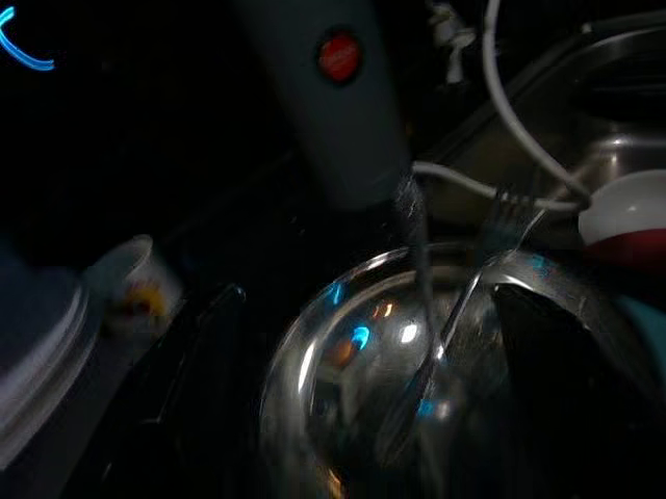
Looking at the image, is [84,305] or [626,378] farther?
[84,305]

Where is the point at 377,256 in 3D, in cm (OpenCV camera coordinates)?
(2.4, 0.7, 24.2)

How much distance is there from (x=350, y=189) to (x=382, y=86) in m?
0.110

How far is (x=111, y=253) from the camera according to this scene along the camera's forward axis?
0.439 metres

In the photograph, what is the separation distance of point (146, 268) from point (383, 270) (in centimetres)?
26.7

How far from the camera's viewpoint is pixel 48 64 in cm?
39.4

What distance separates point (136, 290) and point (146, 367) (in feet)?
1.196

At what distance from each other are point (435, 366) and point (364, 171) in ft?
0.939

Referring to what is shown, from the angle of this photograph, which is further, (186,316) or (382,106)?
(382,106)

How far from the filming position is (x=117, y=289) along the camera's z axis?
1.297 ft

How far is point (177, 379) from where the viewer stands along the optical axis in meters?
0.068

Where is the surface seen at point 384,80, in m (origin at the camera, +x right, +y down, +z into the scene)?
(0.048, -0.159, 0.410)

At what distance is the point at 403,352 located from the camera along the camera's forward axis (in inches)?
7.89

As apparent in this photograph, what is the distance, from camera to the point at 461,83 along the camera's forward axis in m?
0.622

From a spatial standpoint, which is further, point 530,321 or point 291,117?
point 291,117

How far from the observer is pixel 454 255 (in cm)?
21.5

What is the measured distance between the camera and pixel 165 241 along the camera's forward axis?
48.6 centimetres

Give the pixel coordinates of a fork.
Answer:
(497, 224)
